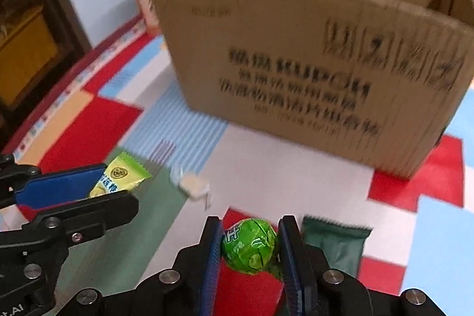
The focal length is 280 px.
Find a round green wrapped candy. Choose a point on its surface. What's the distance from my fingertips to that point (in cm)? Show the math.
Where the fingertips would meet: pixel (252, 226), depth ≈ 12.9 cm
Round green wrapped candy: pixel (249, 245), depth ≈ 10.1 cm
Ahead = object depth - fingertip depth = 10.1 - 12.9 = -2.8 cm
Right of the fingertips ≈ -0.1 cm
Down from the fingertips ≈ -0.1 cm
Total distance = √(ahead² + right² + down²) = √((-2.8)² + (-0.1)² + (-0.1)²) = 2.8 cm
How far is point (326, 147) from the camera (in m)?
0.238
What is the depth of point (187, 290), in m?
0.074
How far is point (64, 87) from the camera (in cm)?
36.4
